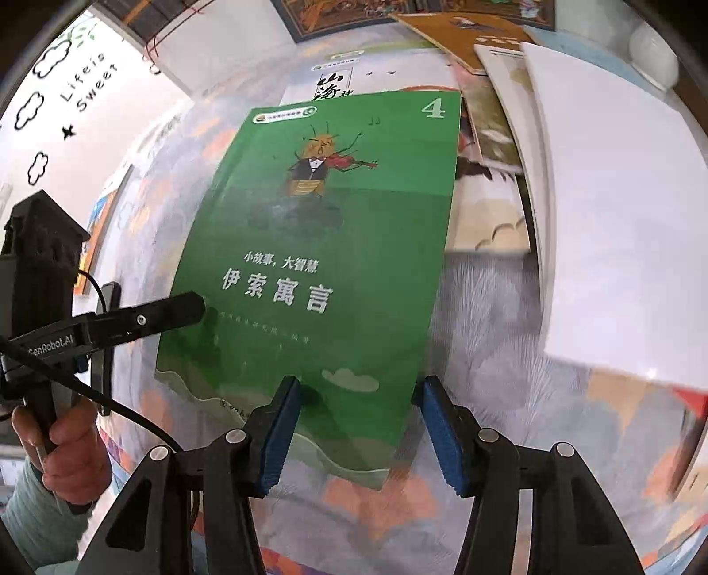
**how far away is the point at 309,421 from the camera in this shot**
10.9 centimeters

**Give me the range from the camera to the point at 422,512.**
9.3 centimeters

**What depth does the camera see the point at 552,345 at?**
9.1 centimeters

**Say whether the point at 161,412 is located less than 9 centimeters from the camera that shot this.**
no

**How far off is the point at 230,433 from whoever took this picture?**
7.0 centimeters

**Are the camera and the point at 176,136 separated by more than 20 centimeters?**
yes

